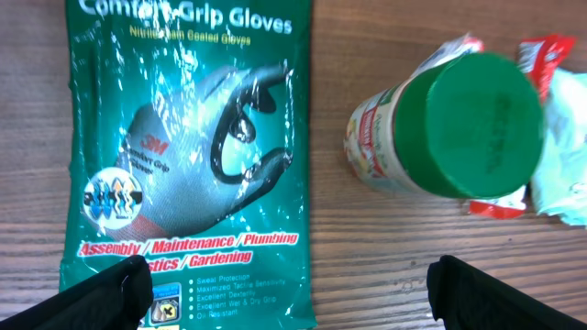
[request] What are the coordinates, in millimetres, of the green glove pack in a camera-centered frame with axes x right, y down, z forward?
[reply] [-58, -51, 165]
[request] Give me the signed offset of the green-lidded jar from the camera along each of the axes x right, y down, z forward, in millimetres.
[reply] [64, -12, 126]
